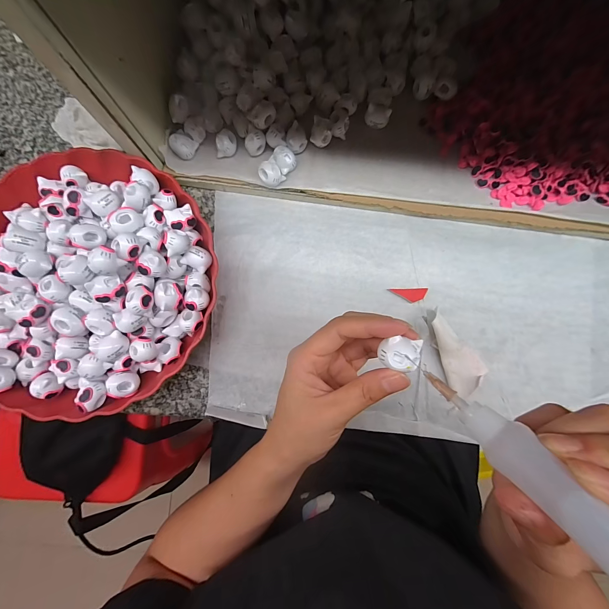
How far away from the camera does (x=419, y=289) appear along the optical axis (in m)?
0.30

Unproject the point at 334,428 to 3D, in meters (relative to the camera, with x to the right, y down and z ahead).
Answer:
(0.018, 0.075, 0.172)

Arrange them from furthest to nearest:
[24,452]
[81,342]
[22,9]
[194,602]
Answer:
[24,452] > [81,342] > [194,602] > [22,9]

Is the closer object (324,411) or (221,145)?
(324,411)

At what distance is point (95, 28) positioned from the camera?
198mm

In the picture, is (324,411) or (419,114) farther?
(419,114)

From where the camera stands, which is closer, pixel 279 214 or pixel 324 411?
pixel 324 411

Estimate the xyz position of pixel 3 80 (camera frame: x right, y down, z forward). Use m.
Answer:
(-0.377, -0.281, 0.357)

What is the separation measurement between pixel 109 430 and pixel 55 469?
0.11 meters

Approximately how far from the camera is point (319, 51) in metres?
0.31

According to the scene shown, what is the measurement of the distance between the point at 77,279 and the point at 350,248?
246mm

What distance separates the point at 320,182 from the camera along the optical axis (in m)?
0.30

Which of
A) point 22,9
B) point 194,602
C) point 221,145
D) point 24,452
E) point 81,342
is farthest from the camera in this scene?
point 24,452

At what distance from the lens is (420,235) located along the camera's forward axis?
309 millimetres

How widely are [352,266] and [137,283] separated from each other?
0.680ft

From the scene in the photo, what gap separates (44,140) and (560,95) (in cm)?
57.3

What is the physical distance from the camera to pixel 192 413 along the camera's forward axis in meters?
0.29

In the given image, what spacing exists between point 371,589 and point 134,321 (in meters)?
0.26

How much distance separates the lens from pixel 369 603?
6.93 inches

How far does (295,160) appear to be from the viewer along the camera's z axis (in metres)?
0.29

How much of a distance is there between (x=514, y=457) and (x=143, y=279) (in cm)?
28.1

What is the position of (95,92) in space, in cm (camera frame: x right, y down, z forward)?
(-15.1, -15.3, 20.6)

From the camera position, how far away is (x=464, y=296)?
0.992 feet
